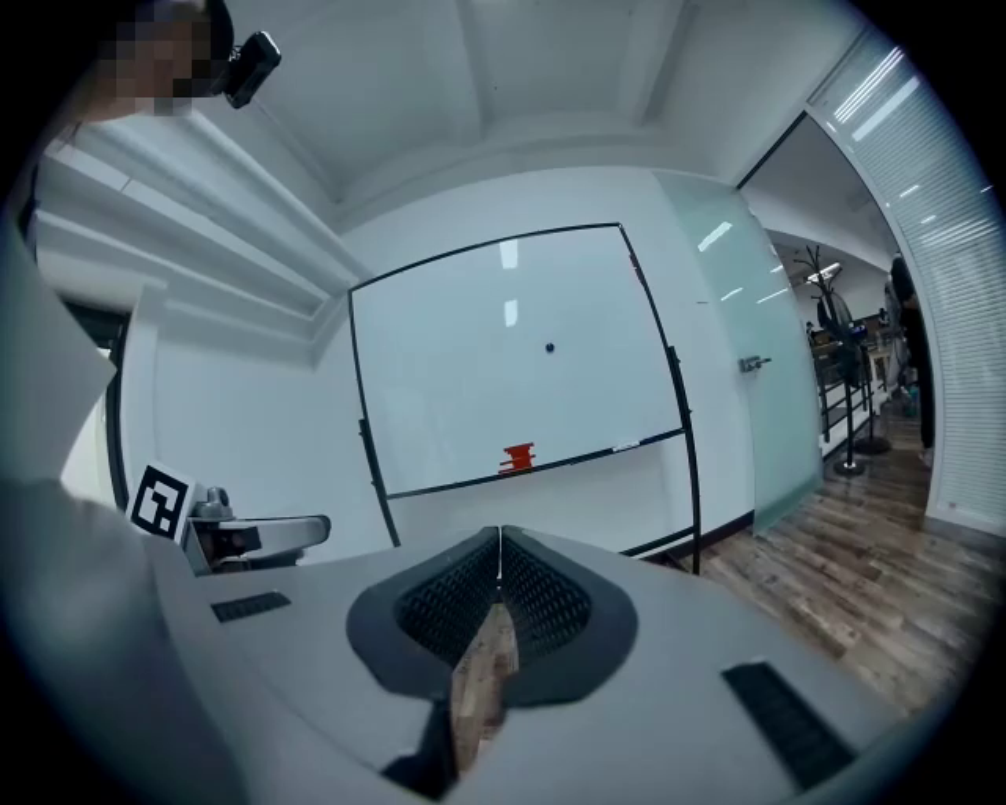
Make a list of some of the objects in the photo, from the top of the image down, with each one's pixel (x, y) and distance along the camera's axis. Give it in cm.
whiteboard: [552, 341]; 82.0 cm
red plastic object: [521, 456]; 81.7 cm

